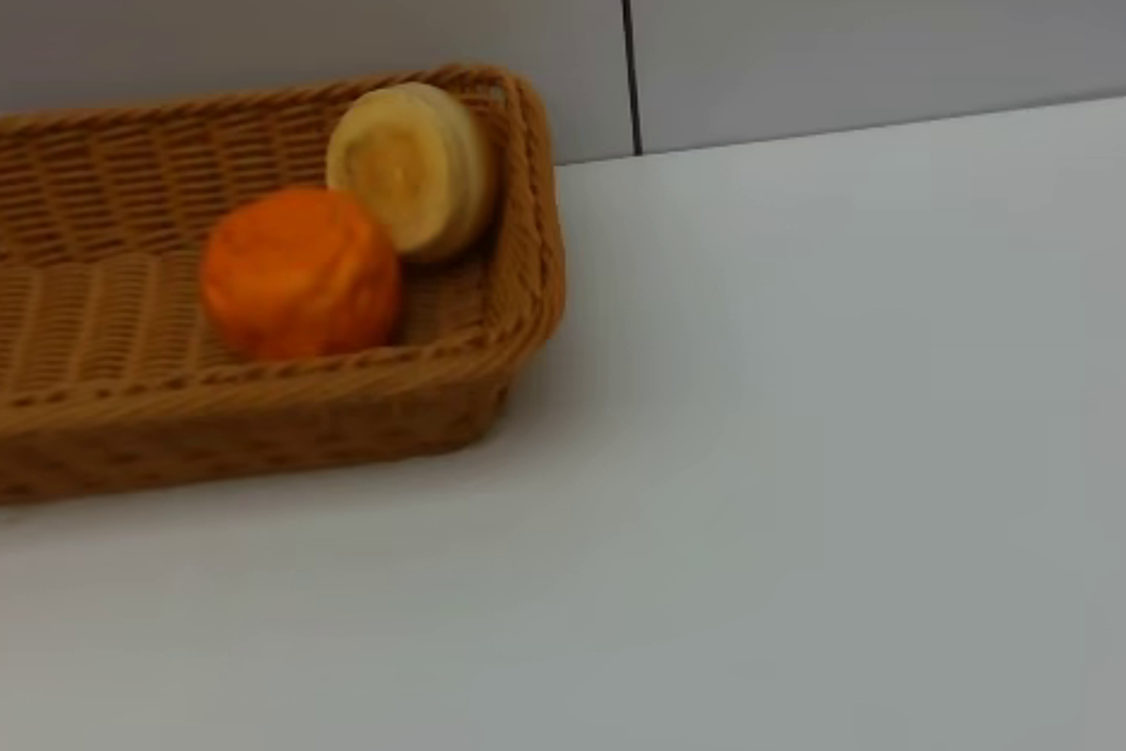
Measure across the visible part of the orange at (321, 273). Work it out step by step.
Real size: about 7.3 cm
Opposite edges: (200, 273), (400, 273)
Size in the image = 400 - 200 = 200 px
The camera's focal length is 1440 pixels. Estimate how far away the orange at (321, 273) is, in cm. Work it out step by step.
Distance = focal length * real size / size in the image = 1440 * 7.3 / 200 = 52.6 cm
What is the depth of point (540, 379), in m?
0.578
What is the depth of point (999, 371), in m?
0.558
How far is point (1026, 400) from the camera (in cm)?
54.6
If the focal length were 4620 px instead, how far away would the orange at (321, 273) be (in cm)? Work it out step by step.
Distance = focal length * real size / size in the image = 4620 * 7.3 / 200 = 168.6 cm
